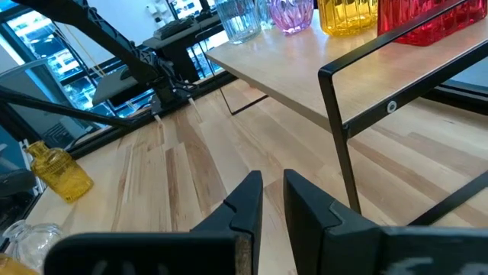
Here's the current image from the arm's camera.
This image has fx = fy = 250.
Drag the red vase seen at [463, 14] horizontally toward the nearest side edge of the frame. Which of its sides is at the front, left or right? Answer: right
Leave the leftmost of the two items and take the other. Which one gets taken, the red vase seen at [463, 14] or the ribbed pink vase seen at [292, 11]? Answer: the red vase
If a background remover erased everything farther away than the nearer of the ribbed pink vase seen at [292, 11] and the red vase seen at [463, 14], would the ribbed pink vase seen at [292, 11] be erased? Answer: yes
